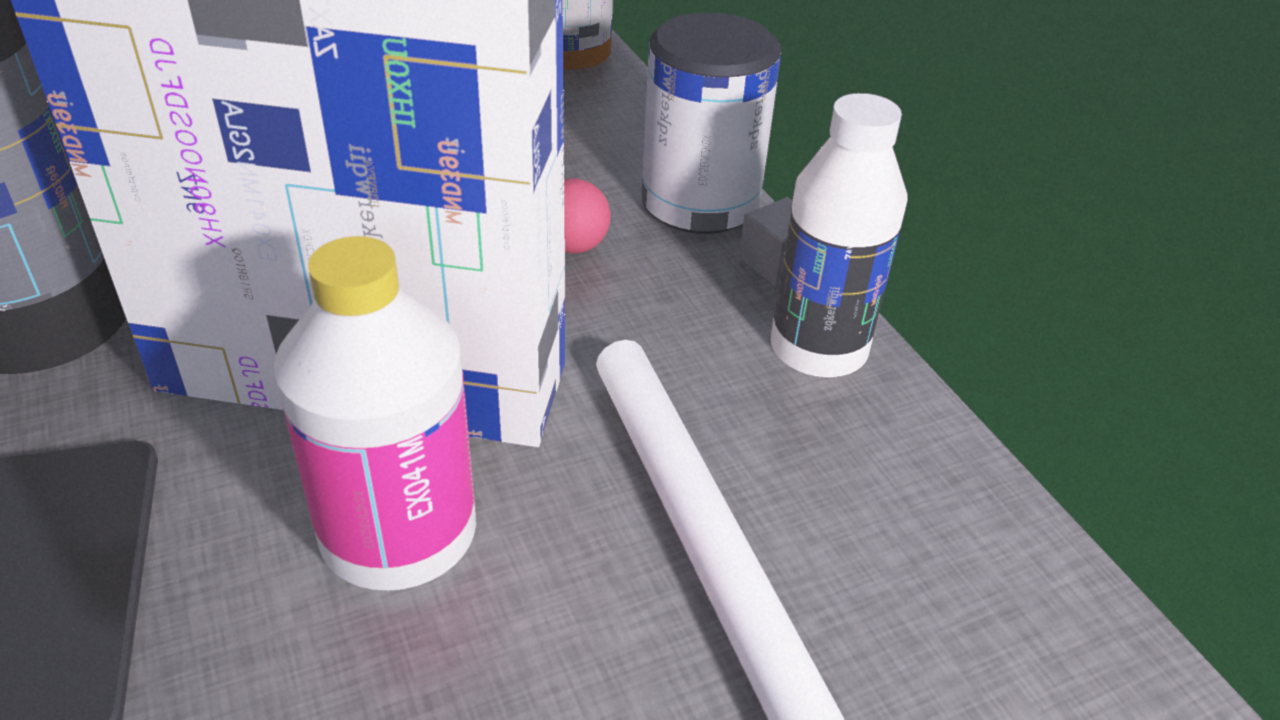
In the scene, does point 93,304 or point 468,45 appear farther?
point 93,304

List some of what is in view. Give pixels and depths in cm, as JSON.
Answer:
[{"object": "ball", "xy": [584, 216], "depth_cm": 59.8}, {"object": "bottle", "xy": [841, 241], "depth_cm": 50.0}]

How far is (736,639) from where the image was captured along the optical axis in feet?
1.368

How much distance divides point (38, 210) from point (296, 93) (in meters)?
0.175

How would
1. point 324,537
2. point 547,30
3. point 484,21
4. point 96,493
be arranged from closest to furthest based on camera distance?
point 484,21, point 547,30, point 324,537, point 96,493

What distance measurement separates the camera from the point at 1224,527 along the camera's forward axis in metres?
1.736

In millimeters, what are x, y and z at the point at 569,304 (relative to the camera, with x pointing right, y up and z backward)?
(-39, 31, -592)

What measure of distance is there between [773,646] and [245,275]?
0.894 feet

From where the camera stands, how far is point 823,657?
43.2 cm

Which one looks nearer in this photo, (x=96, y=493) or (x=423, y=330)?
(x=423, y=330)

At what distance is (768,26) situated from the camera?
3053 millimetres

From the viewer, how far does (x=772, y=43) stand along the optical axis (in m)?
0.595

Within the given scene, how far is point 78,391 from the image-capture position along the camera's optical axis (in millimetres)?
526

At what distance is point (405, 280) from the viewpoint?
1.488 feet

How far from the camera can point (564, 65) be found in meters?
0.793

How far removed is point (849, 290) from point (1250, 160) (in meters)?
2.549

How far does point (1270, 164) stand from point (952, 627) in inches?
103.74

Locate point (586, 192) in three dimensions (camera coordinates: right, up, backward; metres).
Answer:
(-0.030, 0.094, -0.601)
